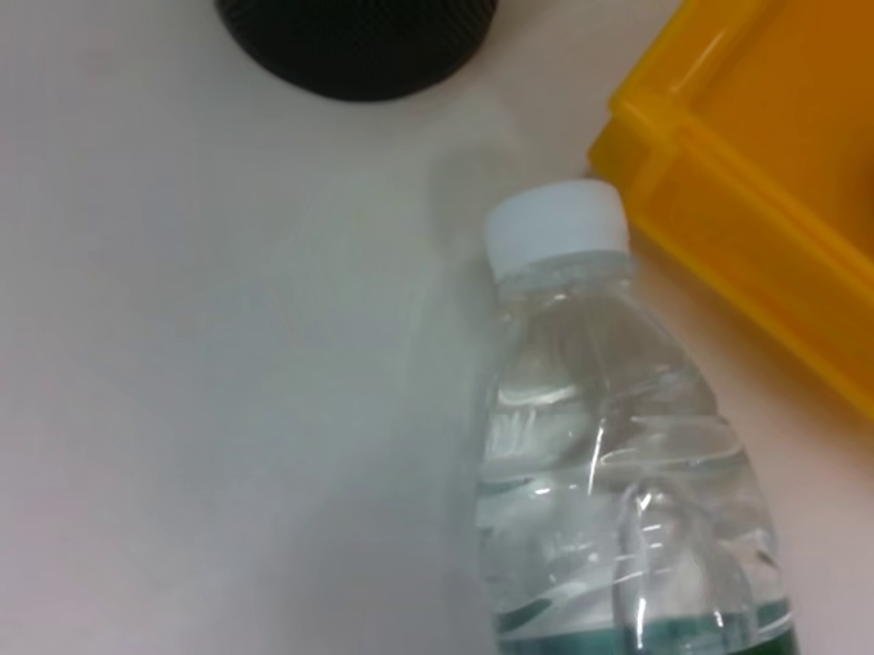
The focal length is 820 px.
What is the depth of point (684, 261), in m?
0.19
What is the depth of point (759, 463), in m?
0.21
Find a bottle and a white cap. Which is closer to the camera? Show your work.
Bottle: pixel (337, 48), depth: about 19.7 cm
White cap: pixel (560, 219), depth: about 17.4 cm
Compare the depths: 17.4 < 19.7
Closer to the camera: white cap
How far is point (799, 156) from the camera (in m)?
0.23
